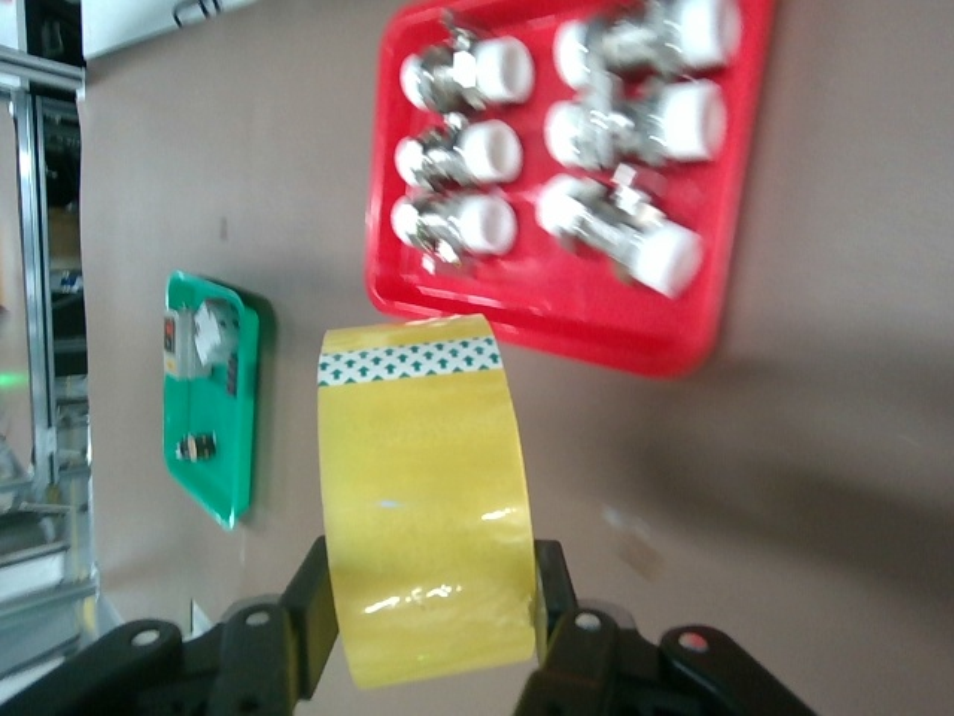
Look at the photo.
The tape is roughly 4.8 centimetres across.
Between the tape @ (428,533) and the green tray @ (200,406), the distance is 86.2 centimetres.
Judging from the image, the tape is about 9.4 centimetres long.
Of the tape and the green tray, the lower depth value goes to the tape.
